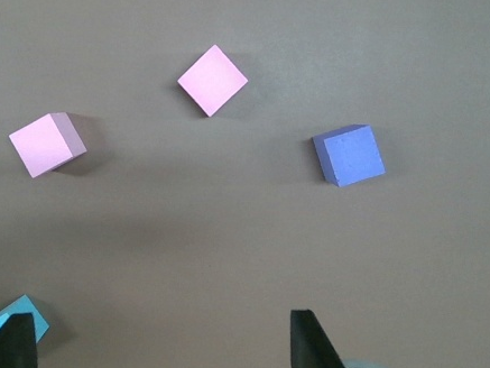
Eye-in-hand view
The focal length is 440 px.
Prompt: If you traced a finger across the picture starting from its right side, would it hit the purple block at [349, 152] after the pink block at [211, 81]?
Response: no

Prompt: To start with the rightmost of the two items in the image, which should the arm pick up, the purple block at [349, 152] or the pink block at [211, 81]?
Response: the purple block

Prompt: If you rotated this photo by 180 degrees, would the purple block at [349, 152] be the higher of the two, compared with the pink block at [211, 81]?
Response: yes

